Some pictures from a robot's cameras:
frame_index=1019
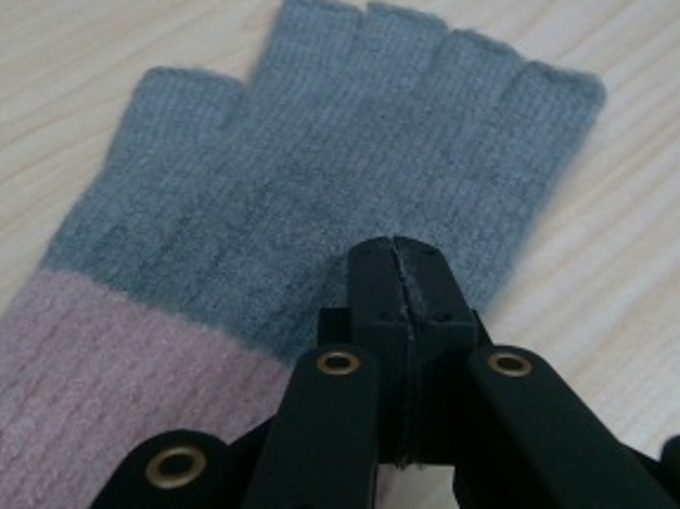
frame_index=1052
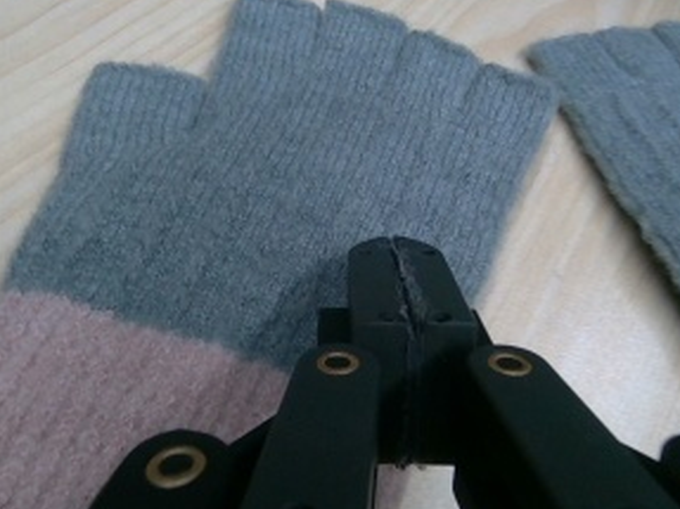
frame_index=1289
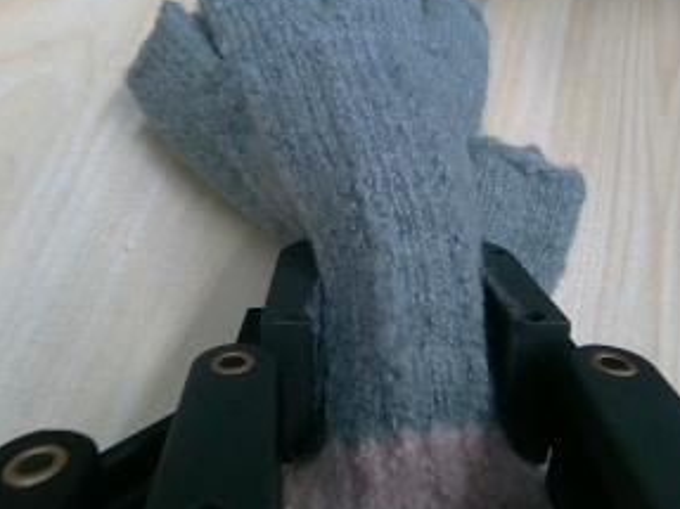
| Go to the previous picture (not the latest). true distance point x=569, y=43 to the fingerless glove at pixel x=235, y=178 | 12.1 centimetres |
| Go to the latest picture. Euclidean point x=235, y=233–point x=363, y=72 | 4.1 centimetres |
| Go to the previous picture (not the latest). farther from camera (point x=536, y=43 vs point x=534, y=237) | point x=536, y=43 |
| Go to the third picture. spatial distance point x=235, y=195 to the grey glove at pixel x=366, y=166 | 2.8 centimetres |
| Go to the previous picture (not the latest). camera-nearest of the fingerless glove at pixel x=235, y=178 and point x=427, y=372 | point x=427, y=372 |
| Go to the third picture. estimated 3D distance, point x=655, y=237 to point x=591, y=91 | 5.2 centimetres |
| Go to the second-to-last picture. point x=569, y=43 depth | 16.8 centimetres |
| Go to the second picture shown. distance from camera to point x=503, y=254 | 13.2 centimetres |
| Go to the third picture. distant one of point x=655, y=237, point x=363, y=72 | point x=655, y=237 |
